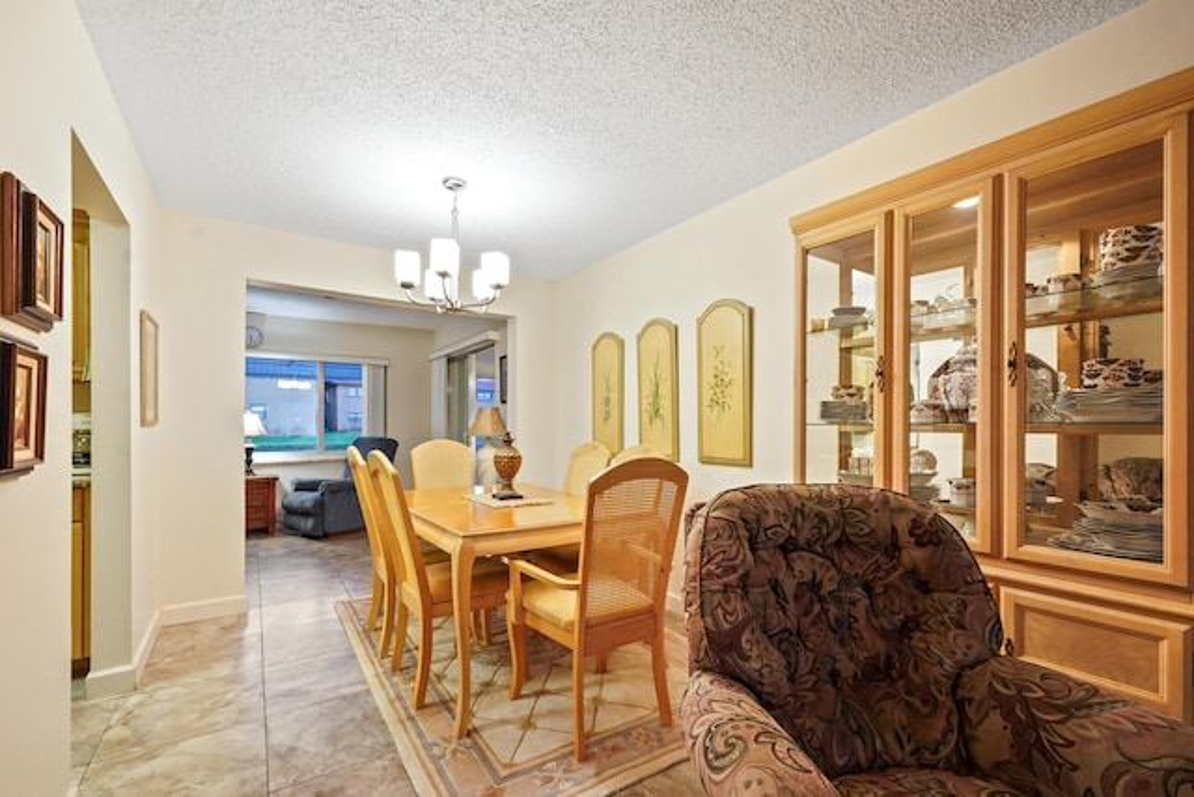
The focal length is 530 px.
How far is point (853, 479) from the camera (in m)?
2.078
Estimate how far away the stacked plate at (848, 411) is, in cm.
214.0
